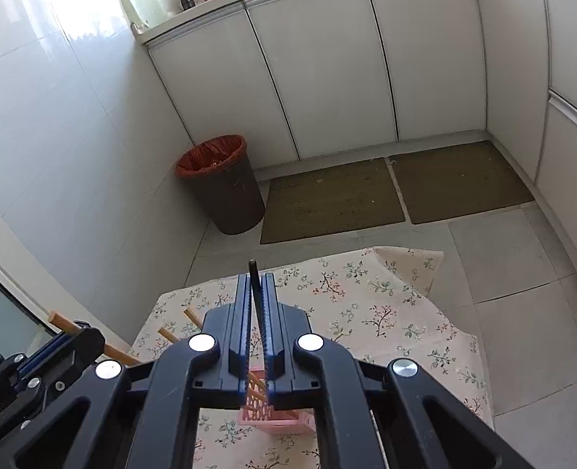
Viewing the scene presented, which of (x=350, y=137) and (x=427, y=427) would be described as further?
(x=350, y=137)

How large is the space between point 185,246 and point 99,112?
0.55 metres

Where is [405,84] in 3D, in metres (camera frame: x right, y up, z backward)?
(0.428, 0.518, -0.913)

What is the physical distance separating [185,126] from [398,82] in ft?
2.75

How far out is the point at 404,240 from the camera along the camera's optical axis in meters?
0.87

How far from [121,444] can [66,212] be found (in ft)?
2.26

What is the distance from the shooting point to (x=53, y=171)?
518 mm

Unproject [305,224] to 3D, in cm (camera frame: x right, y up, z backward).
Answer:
(6.0, 3.4, -104.1)

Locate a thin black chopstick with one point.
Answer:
[256, 293]

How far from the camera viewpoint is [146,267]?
32.30 inches

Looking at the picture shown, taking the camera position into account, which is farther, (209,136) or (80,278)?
(209,136)

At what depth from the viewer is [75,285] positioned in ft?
1.83

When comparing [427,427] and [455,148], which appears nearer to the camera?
[427,427]

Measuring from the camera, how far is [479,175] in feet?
3.10

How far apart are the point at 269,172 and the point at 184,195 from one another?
1.254 ft

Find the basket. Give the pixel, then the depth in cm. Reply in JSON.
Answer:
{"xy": [280, 417], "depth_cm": 31.5}

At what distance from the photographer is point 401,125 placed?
104.0 cm

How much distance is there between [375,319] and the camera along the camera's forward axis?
45.3 cm

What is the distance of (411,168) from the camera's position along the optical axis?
1091mm
